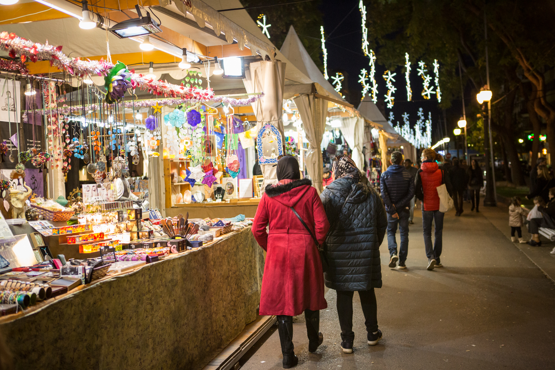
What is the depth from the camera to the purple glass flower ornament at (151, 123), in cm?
639.8
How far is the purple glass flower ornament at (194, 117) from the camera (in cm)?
651.2
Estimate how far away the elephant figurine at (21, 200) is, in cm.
421.1
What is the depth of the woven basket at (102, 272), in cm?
284.4
